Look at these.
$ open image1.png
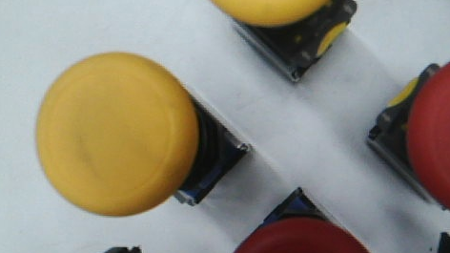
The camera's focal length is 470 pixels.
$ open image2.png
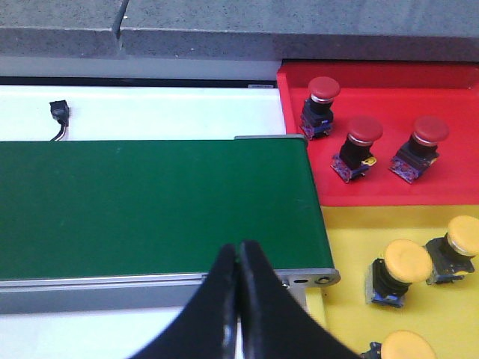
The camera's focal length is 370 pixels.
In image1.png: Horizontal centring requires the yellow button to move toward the right.
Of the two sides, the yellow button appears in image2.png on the right.
